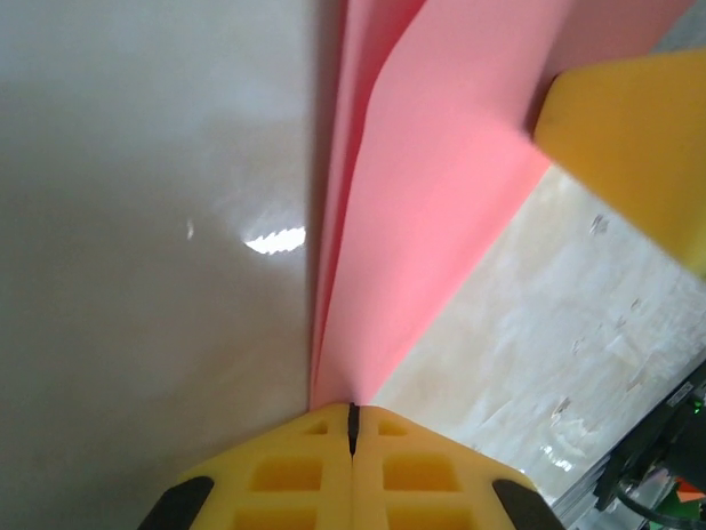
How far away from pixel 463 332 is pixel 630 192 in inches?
1.97

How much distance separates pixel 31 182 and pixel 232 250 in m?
0.024

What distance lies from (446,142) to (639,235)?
0.385 feet

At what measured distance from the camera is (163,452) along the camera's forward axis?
7.0cm

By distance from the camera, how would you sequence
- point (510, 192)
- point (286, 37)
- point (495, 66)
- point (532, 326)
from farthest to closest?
1. point (532, 326)
2. point (510, 192)
3. point (495, 66)
4. point (286, 37)

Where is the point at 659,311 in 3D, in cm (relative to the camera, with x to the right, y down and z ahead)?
(15.1, 2.3, 22.1)

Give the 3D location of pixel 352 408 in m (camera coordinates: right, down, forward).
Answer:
(0.000, 0.028, 0.088)

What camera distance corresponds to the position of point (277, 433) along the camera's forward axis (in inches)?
3.07

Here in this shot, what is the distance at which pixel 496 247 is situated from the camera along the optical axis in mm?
103

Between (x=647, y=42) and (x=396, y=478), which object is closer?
(x=396, y=478)

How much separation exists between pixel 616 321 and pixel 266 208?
0.174m

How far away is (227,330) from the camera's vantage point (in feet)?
0.221

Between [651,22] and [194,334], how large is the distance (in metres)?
0.117

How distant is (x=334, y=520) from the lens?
0.180 ft

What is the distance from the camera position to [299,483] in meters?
0.073

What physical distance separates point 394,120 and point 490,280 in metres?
0.055

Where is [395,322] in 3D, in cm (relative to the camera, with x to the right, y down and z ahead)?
(0.9, 1.2, 9.0)

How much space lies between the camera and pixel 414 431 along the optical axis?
79 millimetres

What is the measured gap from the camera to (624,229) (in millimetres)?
146

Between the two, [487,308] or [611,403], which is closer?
[487,308]

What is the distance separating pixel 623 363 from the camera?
8.68 inches

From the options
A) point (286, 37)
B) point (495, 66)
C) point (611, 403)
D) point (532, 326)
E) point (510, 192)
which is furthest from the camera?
point (611, 403)

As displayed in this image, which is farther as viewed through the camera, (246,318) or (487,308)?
(487,308)
